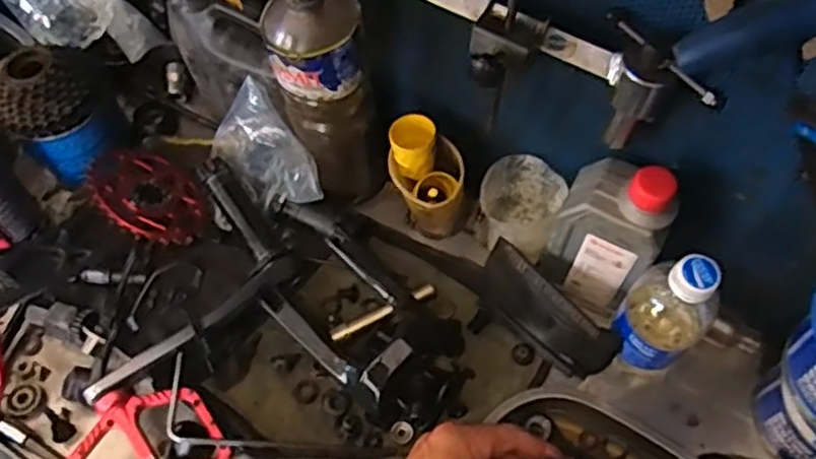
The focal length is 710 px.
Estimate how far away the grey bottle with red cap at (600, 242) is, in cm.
57.8
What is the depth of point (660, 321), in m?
0.521
